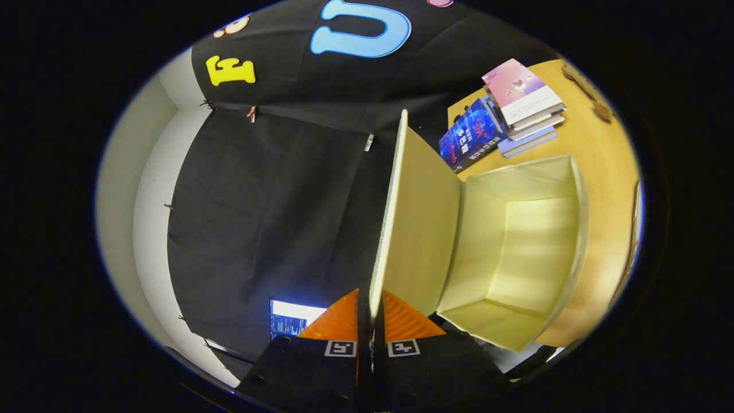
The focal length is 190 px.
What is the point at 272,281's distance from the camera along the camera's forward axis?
74.4 cm

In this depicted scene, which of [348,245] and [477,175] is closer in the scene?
[477,175]

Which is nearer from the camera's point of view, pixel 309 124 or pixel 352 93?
pixel 352 93

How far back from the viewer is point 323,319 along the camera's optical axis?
92 mm

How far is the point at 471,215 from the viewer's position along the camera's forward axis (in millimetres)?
281

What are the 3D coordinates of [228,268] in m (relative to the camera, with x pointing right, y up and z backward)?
(-0.689, -0.303, -0.677)

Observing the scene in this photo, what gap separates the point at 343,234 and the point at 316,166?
0.393 m

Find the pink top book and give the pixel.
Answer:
[515,83]

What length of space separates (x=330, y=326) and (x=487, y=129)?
0.526 m

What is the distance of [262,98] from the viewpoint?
25.07 inches

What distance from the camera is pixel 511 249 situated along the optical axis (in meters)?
0.297

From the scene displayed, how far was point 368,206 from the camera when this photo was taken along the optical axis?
911 mm

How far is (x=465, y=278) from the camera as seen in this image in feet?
0.915

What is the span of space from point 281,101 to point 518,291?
3.777 feet

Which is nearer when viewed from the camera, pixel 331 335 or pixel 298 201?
pixel 331 335

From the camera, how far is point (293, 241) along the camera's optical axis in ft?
2.607

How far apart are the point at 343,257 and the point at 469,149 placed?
2.400 feet

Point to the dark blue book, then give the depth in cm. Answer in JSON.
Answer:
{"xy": [472, 135], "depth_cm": 42.8}

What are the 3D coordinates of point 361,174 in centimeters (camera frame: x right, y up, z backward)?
(-5.0, 22.0, -90.3)
